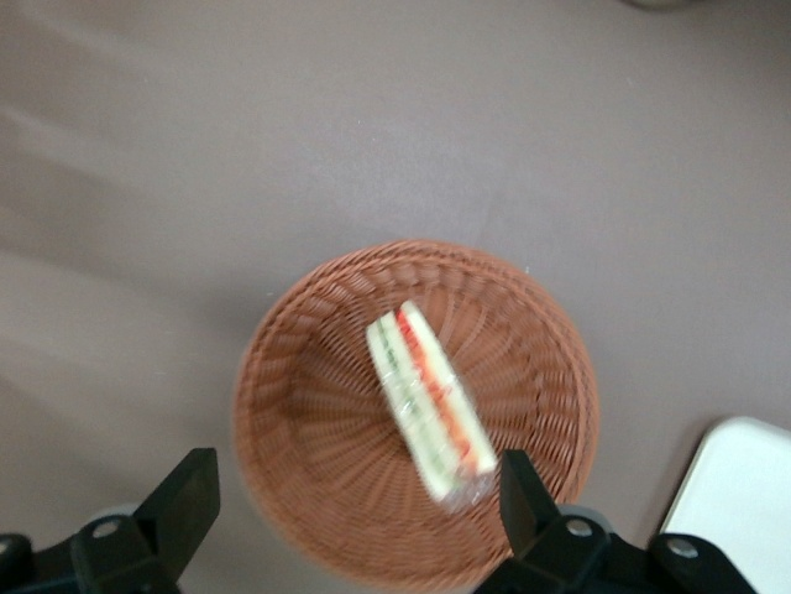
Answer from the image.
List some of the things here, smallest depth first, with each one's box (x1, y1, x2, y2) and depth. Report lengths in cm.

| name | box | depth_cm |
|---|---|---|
| wrapped sandwich | [367, 302, 497, 511] | 31.6 |
| brown wicker basket | [235, 240, 598, 590] | 42.9 |

